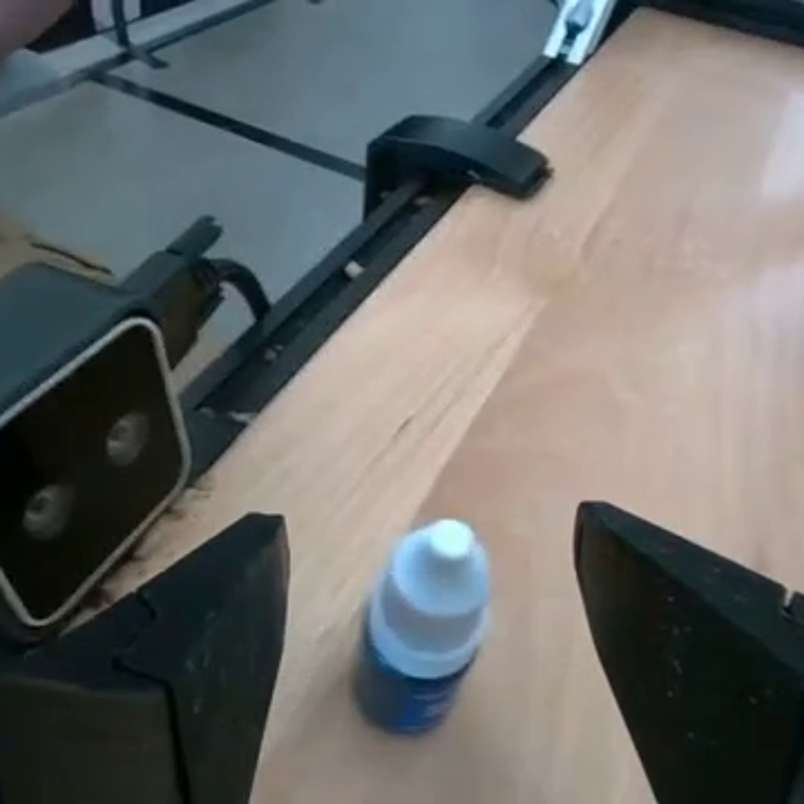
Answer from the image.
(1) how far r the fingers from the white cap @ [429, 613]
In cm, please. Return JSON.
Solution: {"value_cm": 1.5}
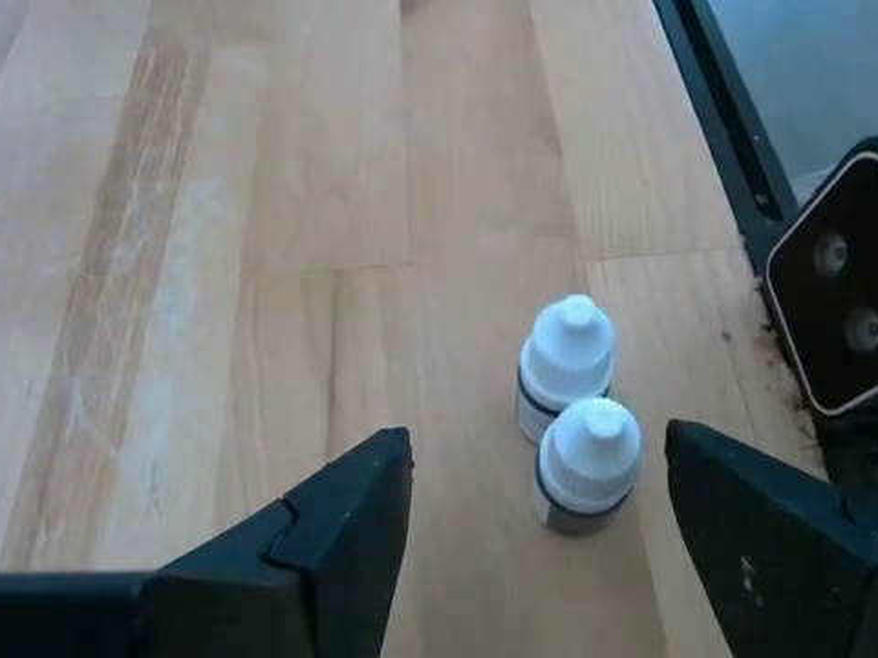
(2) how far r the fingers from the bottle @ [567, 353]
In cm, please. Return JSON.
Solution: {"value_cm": 1.9}
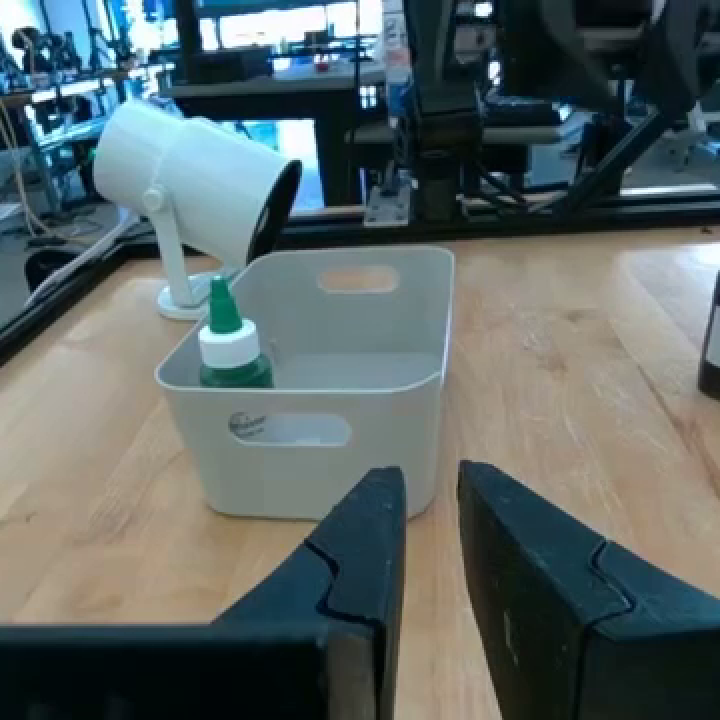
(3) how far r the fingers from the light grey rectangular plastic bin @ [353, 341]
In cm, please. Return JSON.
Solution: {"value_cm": 35.4}
